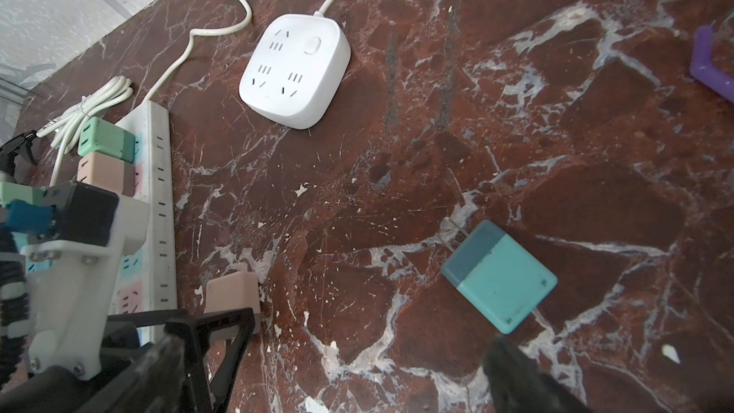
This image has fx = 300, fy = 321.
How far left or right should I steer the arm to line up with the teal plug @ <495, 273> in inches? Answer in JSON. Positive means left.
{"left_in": -3.7}

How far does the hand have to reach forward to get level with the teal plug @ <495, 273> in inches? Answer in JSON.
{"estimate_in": 2.6}

